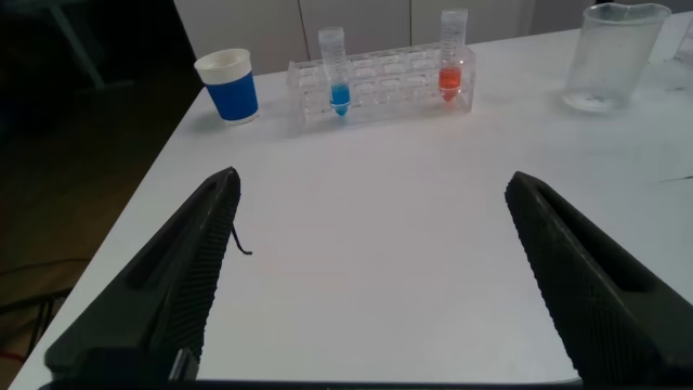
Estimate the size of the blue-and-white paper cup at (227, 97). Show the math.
Actual span ≈ 10.5 cm
Edges: (220, 51), (232, 124)
Span in the image = sqrt((232 - 220)^2 + (124 - 51)^2) = 74 px
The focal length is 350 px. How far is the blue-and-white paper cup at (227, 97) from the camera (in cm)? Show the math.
Distance = focal length * actual span / span in the image = 350 * 10.5 / 74 = 49.7 cm
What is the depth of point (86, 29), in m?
2.66
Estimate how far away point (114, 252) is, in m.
0.35
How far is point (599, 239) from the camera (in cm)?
8.3
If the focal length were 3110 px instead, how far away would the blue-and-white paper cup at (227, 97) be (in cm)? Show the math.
Distance = focal length * actual span / span in the image = 3110 * 10.5 / 74 = 441.3 cm
